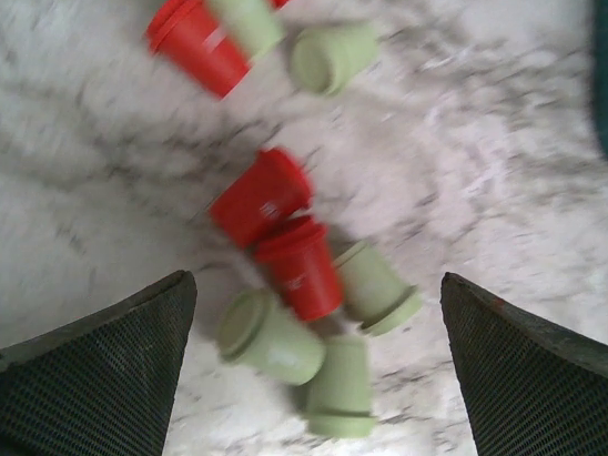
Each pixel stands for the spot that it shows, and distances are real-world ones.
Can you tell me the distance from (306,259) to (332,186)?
0.06 metres

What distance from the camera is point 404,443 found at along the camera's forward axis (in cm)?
23.1

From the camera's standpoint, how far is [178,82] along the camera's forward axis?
0.708ft

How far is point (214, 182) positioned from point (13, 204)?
84 millimetres

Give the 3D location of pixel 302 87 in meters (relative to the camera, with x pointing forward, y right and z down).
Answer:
(0.238, -0.001, -0.077)

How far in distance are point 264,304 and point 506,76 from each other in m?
0.24

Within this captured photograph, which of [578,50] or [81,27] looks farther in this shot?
[578,50]

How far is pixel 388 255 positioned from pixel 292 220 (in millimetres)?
68

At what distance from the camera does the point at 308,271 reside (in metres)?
0.20

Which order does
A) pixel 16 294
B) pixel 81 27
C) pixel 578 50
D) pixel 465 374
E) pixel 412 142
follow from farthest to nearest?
pixel 578 50 > pixel 412 142 > pixel 81 27 > pixel 16 294 > pixel 465 374

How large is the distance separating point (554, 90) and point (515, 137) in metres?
0.06

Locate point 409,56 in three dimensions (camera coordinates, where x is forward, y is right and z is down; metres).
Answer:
(0.269, 0.066, -0.108)

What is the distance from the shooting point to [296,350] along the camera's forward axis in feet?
0.62

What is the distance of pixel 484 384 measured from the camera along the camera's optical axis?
0.11m

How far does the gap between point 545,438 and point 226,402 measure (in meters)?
0.15

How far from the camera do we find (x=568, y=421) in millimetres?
69

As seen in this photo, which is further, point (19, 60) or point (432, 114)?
point (432, 114)

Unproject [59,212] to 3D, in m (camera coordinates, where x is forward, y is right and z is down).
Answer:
(0.190, -0.105, -0.007)

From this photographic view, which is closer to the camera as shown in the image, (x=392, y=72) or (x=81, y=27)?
(x=81, y=27)

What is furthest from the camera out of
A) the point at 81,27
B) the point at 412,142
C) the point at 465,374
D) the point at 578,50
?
the point at 578,50

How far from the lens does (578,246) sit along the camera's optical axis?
29.8cm

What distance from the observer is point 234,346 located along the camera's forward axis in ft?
0.59

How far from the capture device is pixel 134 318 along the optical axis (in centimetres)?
10.7
